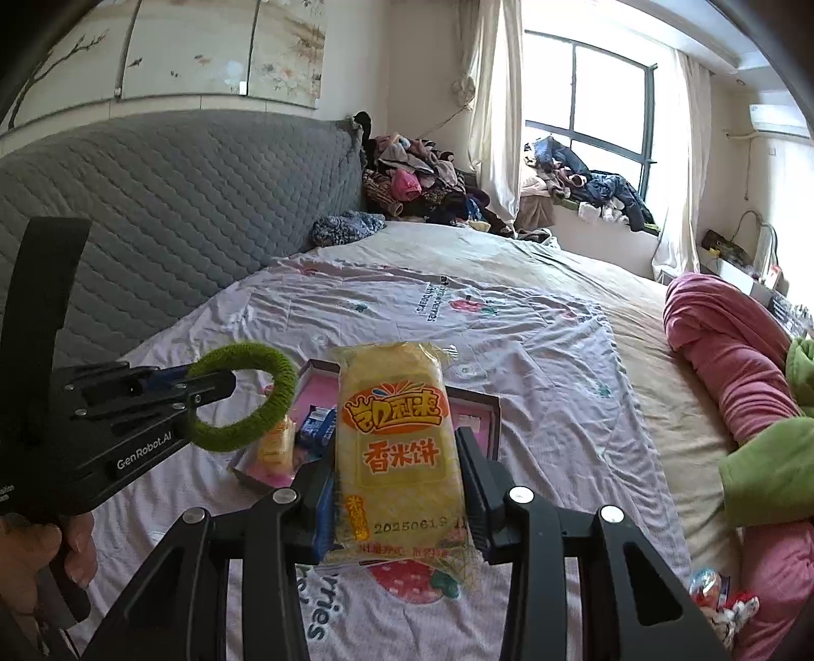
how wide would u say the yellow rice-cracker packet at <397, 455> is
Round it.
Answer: about 0.04 metres
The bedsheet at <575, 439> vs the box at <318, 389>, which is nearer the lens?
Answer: the bedsheet
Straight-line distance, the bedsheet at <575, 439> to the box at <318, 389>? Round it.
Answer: about 0.40 metres
